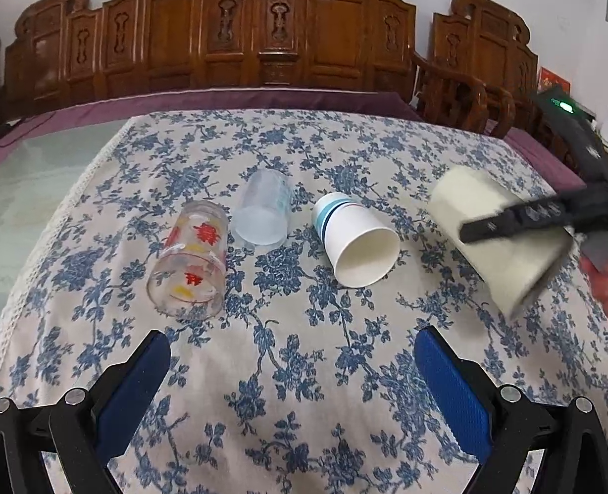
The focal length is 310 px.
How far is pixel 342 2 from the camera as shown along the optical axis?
38.30 inches

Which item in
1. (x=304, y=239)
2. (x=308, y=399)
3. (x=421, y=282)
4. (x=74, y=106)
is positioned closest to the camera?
(x=308, y=399)

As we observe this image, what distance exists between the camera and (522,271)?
0.615 ft

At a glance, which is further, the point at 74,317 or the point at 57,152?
the point at 57,152

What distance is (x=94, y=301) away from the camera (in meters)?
0.249

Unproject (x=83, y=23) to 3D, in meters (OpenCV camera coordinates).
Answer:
(-1.015, -1.048, 0.838)

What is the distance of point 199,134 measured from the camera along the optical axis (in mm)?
516

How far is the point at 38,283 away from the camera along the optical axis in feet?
0.819

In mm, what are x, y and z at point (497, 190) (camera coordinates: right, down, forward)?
(178, -51, 236)

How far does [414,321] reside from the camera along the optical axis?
0.277 m

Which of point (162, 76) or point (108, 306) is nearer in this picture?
point (108, 306)

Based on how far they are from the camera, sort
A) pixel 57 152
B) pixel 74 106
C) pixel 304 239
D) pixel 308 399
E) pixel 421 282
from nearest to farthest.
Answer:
pixel 308 399 → pixel 421 282 → pixel 304 239 → pixel 57 152 → pixel 74 106

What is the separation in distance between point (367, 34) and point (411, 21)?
0.754 ft

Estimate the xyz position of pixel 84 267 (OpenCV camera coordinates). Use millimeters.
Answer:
(-245, 24, 277)

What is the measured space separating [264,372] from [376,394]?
9.3cm

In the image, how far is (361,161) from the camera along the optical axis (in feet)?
1.607

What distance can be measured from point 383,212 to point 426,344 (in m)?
0.306

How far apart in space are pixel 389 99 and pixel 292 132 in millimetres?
802

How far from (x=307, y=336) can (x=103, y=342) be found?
0.616 feet

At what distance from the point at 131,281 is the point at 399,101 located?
1202mm

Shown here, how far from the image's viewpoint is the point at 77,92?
1012mm

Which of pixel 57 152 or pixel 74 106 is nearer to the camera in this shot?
pixel 57 152

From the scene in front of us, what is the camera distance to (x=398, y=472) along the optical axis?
175 millimetres
